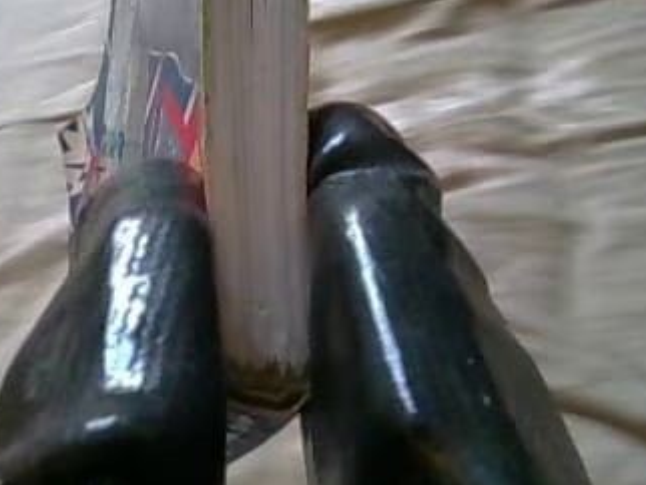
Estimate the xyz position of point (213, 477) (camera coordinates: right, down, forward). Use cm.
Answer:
(-1.0, 2.1, 7.0)

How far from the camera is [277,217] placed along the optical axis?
74 millimetres

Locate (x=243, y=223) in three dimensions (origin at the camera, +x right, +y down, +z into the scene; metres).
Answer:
(-0.008, -0.002, 0.074)

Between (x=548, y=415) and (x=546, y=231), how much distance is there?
0.428 m

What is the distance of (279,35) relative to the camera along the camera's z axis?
0.075 metres

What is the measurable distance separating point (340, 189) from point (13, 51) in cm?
66.9

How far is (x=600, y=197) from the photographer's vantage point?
504mm

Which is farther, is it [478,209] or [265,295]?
[478,209]

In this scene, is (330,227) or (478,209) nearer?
(330,227)

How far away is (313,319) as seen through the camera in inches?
2.86

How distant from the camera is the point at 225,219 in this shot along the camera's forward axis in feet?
0.240

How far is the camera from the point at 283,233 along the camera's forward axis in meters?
0.074

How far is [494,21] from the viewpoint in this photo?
2.006 ft

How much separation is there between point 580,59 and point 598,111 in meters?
0.051

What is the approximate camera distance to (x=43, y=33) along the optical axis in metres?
0.677

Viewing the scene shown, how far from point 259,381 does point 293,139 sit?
23mm

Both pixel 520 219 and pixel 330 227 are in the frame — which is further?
pixel 520 219

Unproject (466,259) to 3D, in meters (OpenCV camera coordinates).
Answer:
(0.013, 0.002, 0.076)

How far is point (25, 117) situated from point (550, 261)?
0.407 m

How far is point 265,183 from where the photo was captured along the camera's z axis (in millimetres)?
74
